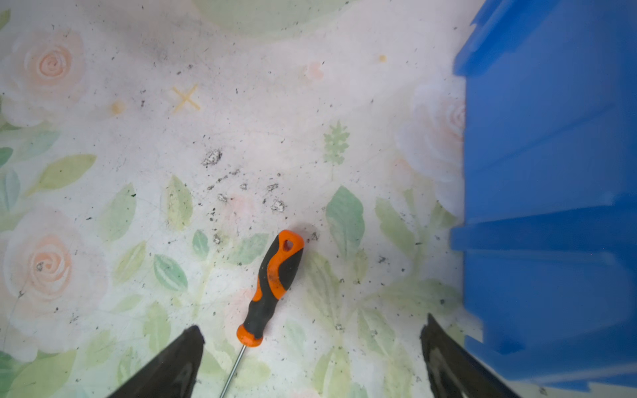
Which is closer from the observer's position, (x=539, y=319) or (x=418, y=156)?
(x=539, y=319)

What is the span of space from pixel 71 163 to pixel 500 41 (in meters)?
0.35

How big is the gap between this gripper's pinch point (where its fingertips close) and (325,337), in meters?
0.08

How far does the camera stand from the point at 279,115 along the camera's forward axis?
0.19 meters

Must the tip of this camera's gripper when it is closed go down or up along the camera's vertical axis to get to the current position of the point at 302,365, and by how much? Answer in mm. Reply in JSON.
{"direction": "down", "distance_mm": 58}

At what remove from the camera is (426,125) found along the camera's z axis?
18.5cm

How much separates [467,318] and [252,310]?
0.16 meters

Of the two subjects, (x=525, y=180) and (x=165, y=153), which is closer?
(x=525, y=180)

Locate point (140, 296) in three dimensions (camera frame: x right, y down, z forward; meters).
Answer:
(-0.138, 0.065, 0.177)

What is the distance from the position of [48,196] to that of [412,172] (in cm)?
30.9

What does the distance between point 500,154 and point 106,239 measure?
0.30 m

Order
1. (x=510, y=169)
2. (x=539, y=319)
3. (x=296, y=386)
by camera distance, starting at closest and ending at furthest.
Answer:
(x=539, y=319), (x=510, y=169), (x=296, y=386)

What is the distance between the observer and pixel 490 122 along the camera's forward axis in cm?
15.1

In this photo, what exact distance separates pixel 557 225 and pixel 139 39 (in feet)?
1.07

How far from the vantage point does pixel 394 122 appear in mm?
186

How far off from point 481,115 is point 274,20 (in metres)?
0.19

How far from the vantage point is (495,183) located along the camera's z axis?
0.463 feet

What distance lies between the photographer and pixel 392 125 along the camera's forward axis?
18.6 cm

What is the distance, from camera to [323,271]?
0.570 ft

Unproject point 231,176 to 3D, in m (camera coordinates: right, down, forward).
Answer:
(-0.068, -0.026, 0.187)

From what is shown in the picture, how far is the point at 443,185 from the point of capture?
0.583 ft

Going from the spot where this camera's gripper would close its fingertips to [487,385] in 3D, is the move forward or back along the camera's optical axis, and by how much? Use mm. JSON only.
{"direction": "back", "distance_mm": 32}

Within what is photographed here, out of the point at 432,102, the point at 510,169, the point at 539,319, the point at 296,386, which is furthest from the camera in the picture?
the point at 432,102

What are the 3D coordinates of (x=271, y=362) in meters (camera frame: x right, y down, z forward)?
(-0.031, 0.107, 0.167)

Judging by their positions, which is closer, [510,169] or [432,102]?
[510,169]

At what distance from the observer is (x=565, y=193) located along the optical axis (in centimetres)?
9.4

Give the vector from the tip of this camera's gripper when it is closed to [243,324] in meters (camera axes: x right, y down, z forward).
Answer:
(-0.048, 0.027, 0.065)
